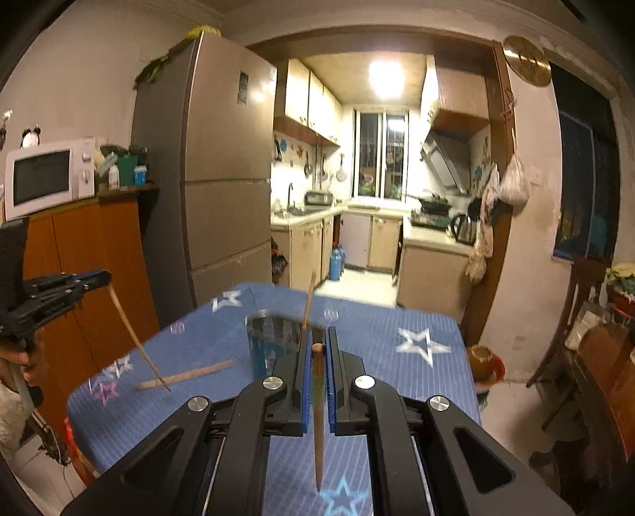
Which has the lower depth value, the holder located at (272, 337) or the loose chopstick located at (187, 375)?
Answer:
holder
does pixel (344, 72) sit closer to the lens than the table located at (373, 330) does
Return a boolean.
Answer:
False
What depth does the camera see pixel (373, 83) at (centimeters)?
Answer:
210
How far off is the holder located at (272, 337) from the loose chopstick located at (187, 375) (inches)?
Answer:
10
